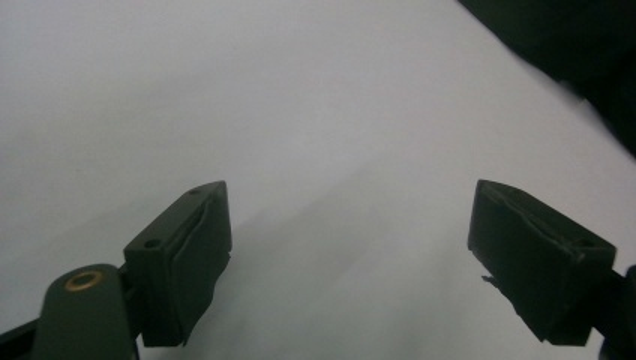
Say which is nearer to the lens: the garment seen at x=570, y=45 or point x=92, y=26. Point x=92, y=26
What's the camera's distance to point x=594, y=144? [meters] 0.207 m
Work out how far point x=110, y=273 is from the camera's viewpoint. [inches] 2.4 in
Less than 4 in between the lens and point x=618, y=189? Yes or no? No
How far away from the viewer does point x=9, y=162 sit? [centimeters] 11.3 cm
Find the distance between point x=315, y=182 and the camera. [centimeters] 14.1 cm
